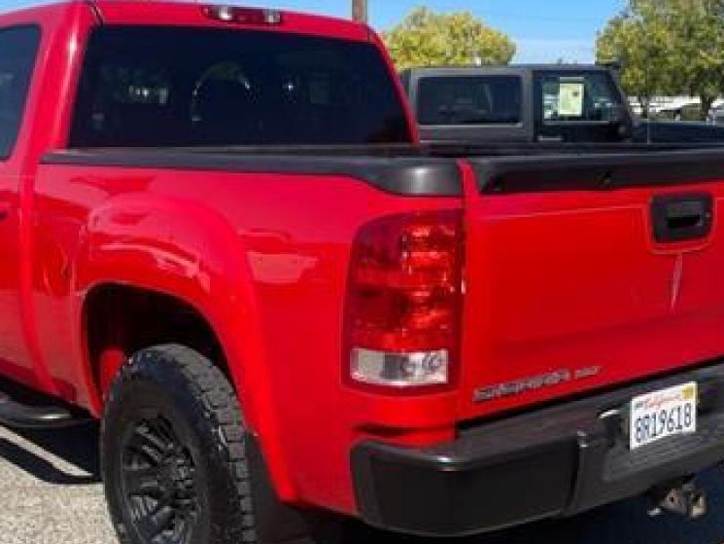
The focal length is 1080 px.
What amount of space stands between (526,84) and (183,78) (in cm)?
791

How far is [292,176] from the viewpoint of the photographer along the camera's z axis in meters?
2.74

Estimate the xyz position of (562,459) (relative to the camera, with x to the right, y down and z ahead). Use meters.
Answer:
(0.50, 0.46, 2.66)

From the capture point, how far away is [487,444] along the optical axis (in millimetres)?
2597

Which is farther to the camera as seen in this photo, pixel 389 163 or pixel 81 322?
pixel 81 322

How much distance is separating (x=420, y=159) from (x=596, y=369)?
2.58 feet

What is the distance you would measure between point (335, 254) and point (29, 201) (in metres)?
1.64

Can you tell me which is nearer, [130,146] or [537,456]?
[537,456]

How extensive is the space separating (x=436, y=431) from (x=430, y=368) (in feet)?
0.52

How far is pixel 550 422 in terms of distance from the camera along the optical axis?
2750mm

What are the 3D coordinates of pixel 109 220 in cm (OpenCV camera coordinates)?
(-77, -16, 334)

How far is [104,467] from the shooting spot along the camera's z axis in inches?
142

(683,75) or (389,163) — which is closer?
(389,163)

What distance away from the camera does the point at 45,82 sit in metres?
3.92

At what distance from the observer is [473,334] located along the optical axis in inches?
102

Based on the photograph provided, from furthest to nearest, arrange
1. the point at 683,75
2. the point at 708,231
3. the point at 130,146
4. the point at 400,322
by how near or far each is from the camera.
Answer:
the point at 683,75 → the point at 130,146 → the point at 708,231 → the point at 400,322

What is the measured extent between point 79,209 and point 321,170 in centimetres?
118

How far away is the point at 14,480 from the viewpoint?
4.65 metres

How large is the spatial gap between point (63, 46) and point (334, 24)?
1.31 m

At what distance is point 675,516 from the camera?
4264mm

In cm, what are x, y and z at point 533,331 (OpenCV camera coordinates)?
(43, 15, 272)

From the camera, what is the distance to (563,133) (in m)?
11.8

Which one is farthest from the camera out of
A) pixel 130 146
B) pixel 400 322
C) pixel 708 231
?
pixel 130 146
